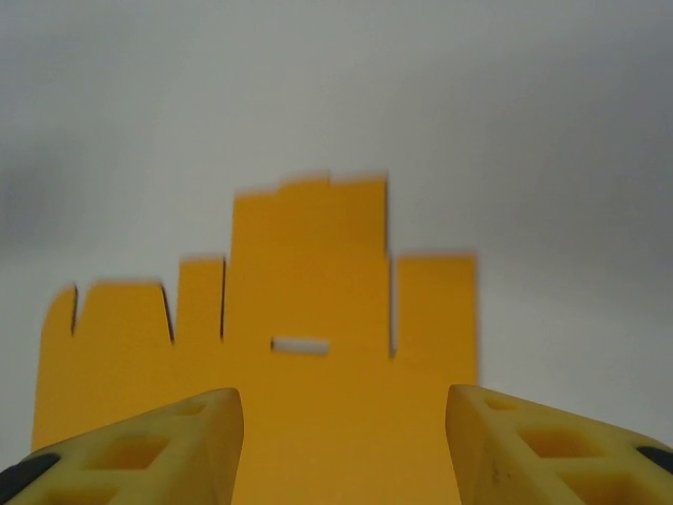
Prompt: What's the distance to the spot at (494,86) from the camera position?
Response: Somewhere near 0.181 m.

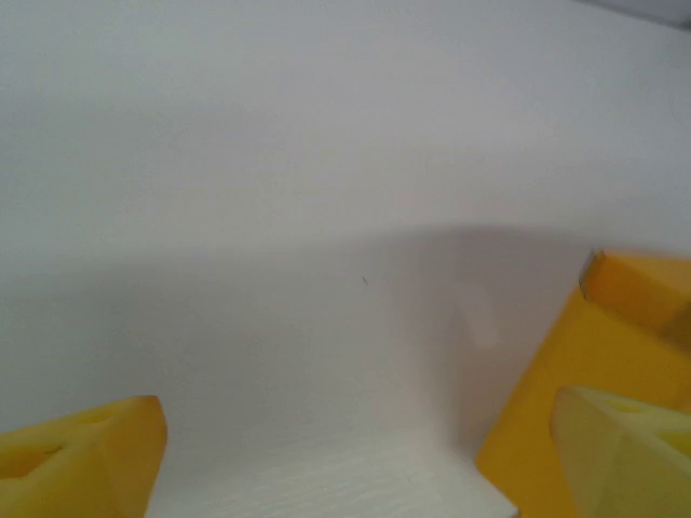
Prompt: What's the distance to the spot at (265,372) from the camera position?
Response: Somewhere near 0.189 m.

